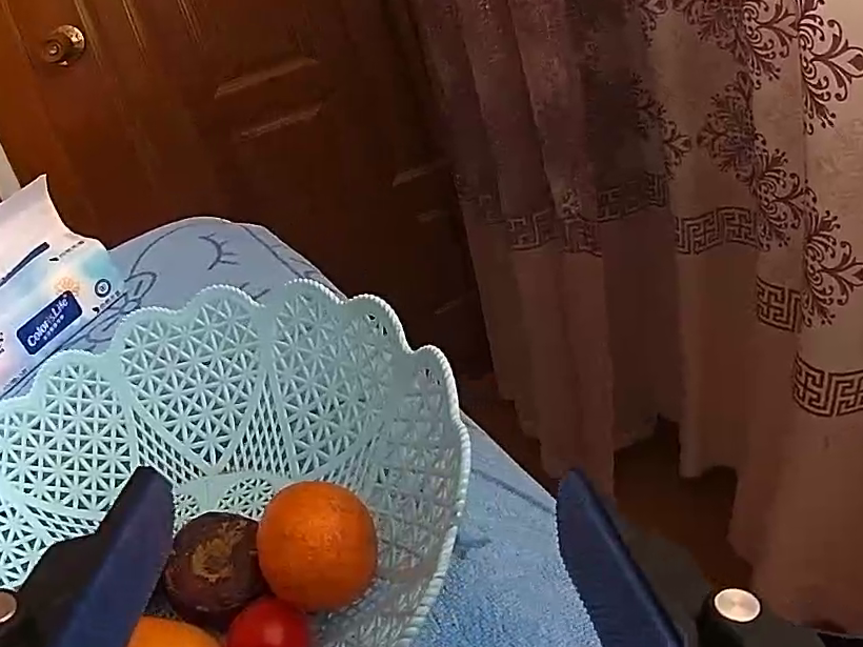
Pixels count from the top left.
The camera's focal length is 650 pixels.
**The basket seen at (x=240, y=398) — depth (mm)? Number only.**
273

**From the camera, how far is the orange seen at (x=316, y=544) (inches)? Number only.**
6.8

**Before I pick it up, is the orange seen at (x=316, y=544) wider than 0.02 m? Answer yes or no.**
yes

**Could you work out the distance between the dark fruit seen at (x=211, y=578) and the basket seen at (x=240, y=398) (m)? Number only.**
0.096

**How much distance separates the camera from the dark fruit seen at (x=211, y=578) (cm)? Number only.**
18.9

